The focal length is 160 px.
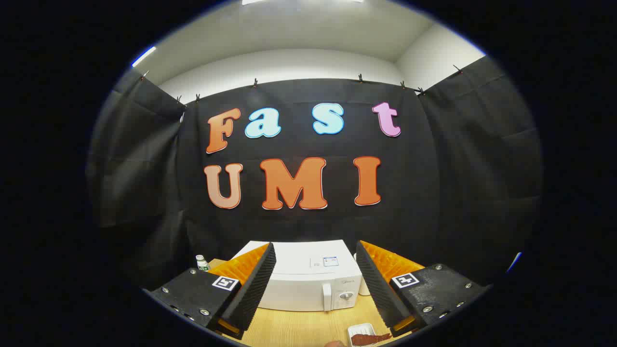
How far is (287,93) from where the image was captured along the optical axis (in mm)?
845

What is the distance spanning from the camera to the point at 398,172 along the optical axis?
80.2cm

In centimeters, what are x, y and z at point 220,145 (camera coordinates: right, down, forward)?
(-56.1, -23.9, 82.5)

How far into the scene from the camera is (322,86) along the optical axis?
846 mm

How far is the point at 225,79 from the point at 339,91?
0.949 m

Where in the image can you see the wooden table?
[299,327]

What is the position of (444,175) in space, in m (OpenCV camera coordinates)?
(0.828, -0.034, 0.739)

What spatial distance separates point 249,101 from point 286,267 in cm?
104.4

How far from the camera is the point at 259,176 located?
0.802 m

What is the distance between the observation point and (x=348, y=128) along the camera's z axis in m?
0.813

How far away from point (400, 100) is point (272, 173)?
3.317 feet

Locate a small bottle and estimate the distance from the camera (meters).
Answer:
[202,262], 0.440 meters

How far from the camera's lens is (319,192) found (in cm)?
79.7

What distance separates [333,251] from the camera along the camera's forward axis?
47.5cm

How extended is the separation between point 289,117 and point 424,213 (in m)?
1.033

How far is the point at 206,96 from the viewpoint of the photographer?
85.7 centimetres
